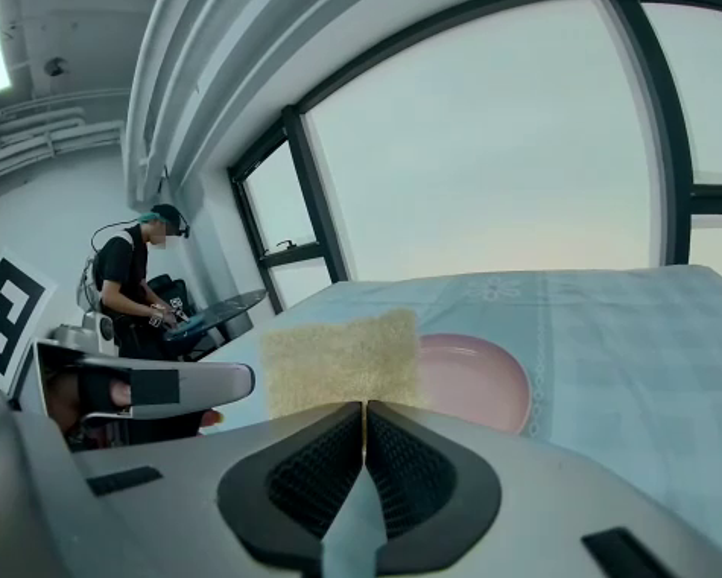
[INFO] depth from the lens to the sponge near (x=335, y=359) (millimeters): 120
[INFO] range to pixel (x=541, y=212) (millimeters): 725
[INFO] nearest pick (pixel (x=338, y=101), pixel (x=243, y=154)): pixel (x=338, y=101)
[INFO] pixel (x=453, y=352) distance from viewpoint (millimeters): 361
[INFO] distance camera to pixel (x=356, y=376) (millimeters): 119
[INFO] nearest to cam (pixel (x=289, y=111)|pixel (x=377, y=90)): pixel (x=377, y=90)
